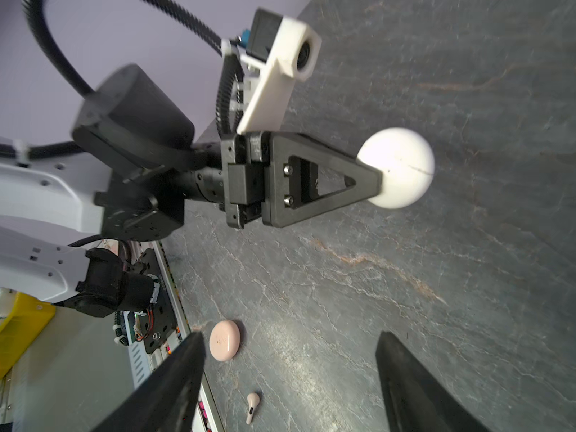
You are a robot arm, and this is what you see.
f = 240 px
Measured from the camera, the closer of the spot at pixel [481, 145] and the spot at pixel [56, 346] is the spot at pixel [481, 145].
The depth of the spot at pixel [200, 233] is 48.2 cm.
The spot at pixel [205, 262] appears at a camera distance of 44.6 cm.
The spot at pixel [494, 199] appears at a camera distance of 26.0 cm.
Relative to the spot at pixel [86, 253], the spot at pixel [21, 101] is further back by 6.7 cm.
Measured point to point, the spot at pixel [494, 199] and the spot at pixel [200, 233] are 45.6 cm apart.
